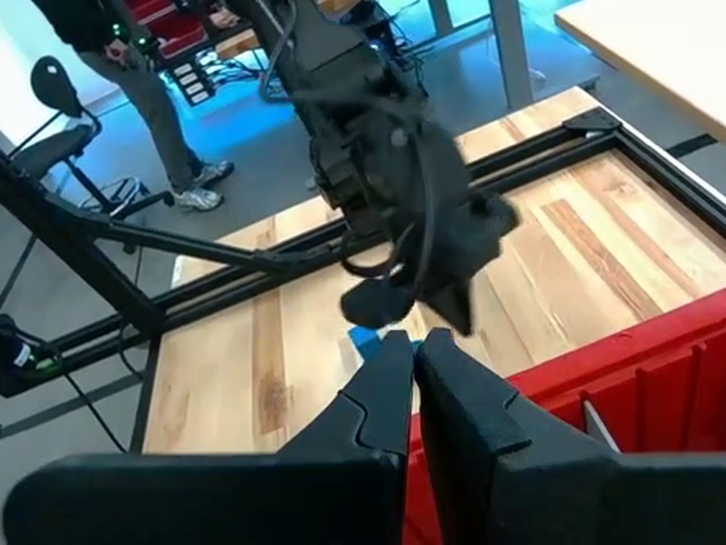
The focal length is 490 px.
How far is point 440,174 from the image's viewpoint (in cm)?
34.7

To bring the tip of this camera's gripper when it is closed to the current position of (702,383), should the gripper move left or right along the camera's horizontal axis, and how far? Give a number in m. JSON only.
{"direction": "right", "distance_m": 0.182}

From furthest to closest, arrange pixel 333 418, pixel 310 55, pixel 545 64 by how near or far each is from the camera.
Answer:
pixel 545 64
pixel 310 55
pixel 333 418

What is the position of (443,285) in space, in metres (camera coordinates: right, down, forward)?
(0.075, 0.012, 0.450)

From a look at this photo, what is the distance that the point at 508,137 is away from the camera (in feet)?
2.549

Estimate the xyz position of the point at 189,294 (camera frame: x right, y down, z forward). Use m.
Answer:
(-0.269, 0.034, 0.770)

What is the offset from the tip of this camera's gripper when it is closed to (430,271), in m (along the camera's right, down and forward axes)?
(0.046, -0.018, 0.323)

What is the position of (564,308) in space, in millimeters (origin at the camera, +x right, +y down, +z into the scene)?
(222, 39, 534)

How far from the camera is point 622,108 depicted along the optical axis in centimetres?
208.9

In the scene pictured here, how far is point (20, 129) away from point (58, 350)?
399.9 centimetres

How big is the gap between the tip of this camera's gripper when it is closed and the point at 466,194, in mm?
268

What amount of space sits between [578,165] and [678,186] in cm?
13.6

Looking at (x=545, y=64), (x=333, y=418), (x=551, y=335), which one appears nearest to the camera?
(x=333, y=418)

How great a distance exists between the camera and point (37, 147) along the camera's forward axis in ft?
8.764

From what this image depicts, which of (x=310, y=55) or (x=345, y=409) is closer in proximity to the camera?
(x=345, y=409)

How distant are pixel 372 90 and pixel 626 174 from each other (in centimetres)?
42.0

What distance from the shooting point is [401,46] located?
112.69 inches

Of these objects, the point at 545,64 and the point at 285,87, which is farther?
the point at 545,64

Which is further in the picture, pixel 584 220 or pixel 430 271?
pixel 584 220

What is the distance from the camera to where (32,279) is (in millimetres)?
2967

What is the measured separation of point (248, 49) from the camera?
1.912 m

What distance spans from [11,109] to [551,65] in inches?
154.40

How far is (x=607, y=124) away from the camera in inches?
26.82

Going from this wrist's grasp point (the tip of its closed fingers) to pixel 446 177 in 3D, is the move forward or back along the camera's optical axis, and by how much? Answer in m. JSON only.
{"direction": "forward", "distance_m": 0.240}

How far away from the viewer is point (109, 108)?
12.071 ft

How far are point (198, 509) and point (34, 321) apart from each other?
3.129m

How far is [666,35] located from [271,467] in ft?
3.068
